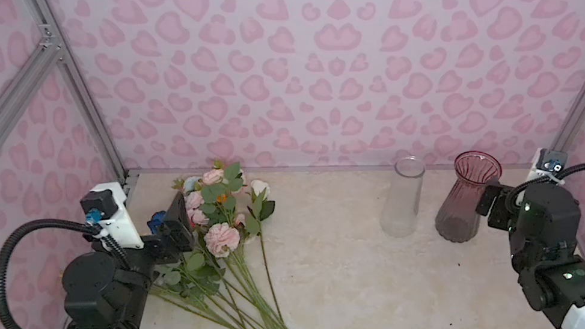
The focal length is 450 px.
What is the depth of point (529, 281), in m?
0.573
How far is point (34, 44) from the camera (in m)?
0.912
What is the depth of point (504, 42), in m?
0.999
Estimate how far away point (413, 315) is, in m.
0.960
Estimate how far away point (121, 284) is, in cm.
51.4
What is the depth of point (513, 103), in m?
1.106
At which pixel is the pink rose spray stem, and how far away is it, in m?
(231, 298), 0.967 m
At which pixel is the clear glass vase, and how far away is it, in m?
(397, 221), 1.120 m
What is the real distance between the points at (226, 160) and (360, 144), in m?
0.369
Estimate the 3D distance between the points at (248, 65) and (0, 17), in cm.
47.0
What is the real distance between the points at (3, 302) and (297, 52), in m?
0.777
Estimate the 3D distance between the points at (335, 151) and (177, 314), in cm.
58.7
